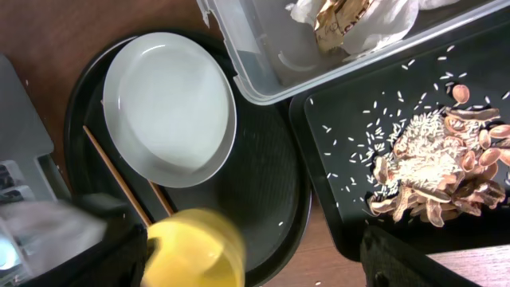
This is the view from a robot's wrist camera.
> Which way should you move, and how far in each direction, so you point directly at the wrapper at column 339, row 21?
Right: 7.6 cm, then up: 7.5 cm
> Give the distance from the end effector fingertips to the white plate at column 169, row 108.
27.0 cm
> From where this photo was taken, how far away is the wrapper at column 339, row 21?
23.1 cm
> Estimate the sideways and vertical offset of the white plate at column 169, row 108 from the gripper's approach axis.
Left: 10.8 cm, then down: 2.6 cm
